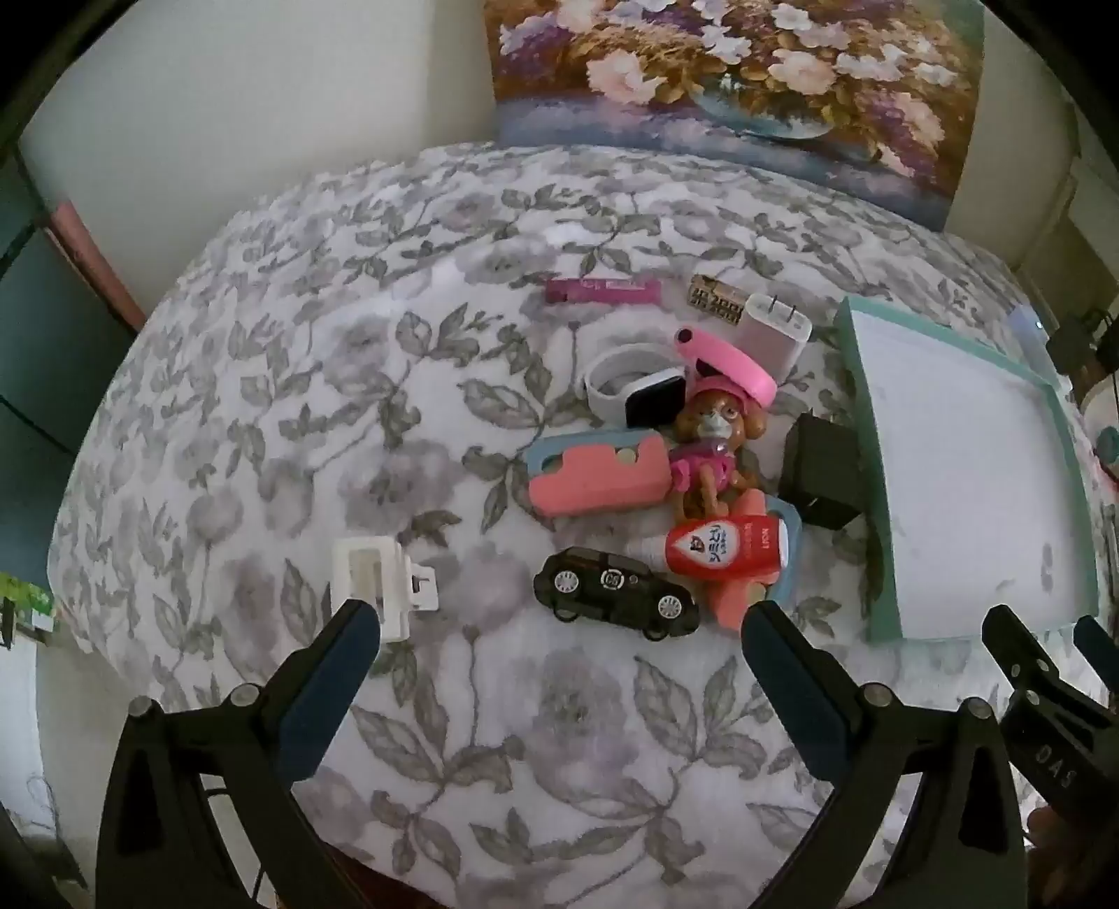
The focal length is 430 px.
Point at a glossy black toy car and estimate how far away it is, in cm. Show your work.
Pixel: (577, 582)
Endpoints: (535, 576), (698, 611)
Apparent span = sqrt((698 - 535)^2 + (611 - 576)^2) = 167 px
Physical span: about 7.1 cm
Distance = focal length * physical span / apparent span = 430 * 7.1 / 167 = 18.3 cm
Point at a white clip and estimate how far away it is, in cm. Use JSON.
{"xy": [375, 573], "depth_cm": 19.2}
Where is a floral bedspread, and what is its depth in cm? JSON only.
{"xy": [359, 361], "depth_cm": 27.7}
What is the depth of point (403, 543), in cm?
22.0
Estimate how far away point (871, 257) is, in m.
0.29
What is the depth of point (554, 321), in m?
0.28
